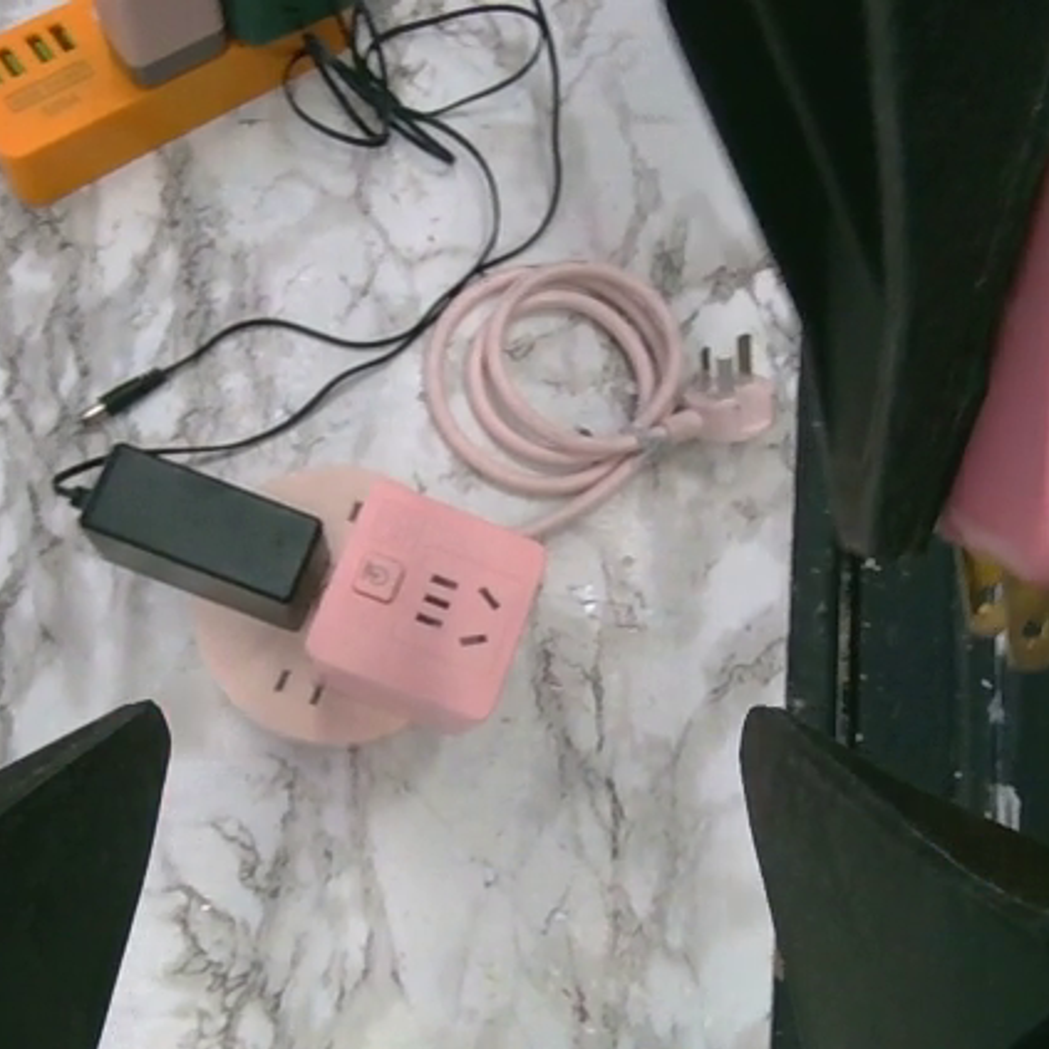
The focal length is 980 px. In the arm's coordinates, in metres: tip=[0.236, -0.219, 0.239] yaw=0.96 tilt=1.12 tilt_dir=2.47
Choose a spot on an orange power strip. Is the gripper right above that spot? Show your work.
Orange power strip: at (45, 92)
Where the gripper would land: (405, 800)
Offset right in the picture: about -0.144 m
Offset up in the picture: about 0.259 m
Picture right, in the arm's axes = (cos(yaw), sin(yaw)) = (cos(0.96), sin(0.96)) = (0.574, 0.819)
Picture up, in the arm's axes = (-sin(yaw), cos(yaw)) = (-0.819, 0.574)
Move = offset right * picture right + offset up * picture up = -0.144 * (0.574, 0.819) + 0.259 * (-0.819, 0.574) = (-0.295, 0.031) m
Target = tip + move = (0.236, -0.219) + (-0.295, 0.031) = (-0.059, -0.188) m
Distance to move = sqrt((-0.295)^2 + 0.031^2) = 0.297 m
Lined up (within 0.02 m)? 0.297 >= 0.02, so no
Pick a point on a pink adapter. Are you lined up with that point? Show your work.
Pink adapter: at (420, 621)
Where the gripper would land: (405, 800)
Offset right in the picture: about 0.001 m
Offset up in the picture: about 0.048 m
Picture right, in the arm's axes = (cos(yaw), sin(yaw)) = (cos(0.96), sin(0.96)) = (0.574, 0.819)
Picture up, in the arm's axes = (-sin(yaw), cos(yaw)) = (-0.819, 0.574)
Move = offset right * picture right + offset up * picture up = 0.001 * (0.574, 0.819) + 0.048 * (-0.819, 0.574) = (-0.039, 0.028) m
Target = tip + move = (0.236, -0.219) + (-0.039, 0.028) = (0.197, -0.191) m
Distance to move = sqrt((-0.039)^2 + 0.028^2) = 0.048 m
Lined up (within 0.02 m)? 0.048 >= 0.02, so no
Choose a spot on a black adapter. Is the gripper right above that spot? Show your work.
Black adapter: at (159, 519)
Where the gripper would land: (405, 800)
Offset right in the picture: about -0.080 m
Offset up in the picture: about 0.081 m
Picture right, in the arm's axes = (cos(yaw), sin(yaw)) = (cos(0.96), sin(0.96)) = (0.574, 0.819)
Picture up, in the arm's axes = (-sin(yaw), cos(yaw)) = (-0.819, 0.574)
Move = offset right * picture right + offset up * picture up = -0.080 * (0.574, 0.819) + 0.081 * (-0.819, 0.574) = (-0.112, -0.019) m
Target = tip + move = (0.236, -0.219) + (-0.112, -0.019) = (0.124, -0.238) m
Distance to move = sqrt((-0.112)^2 + (-0.019)^2) = 0.114 m
Lined up (within 0.02 m)? 0.114 >= 0.02, so no
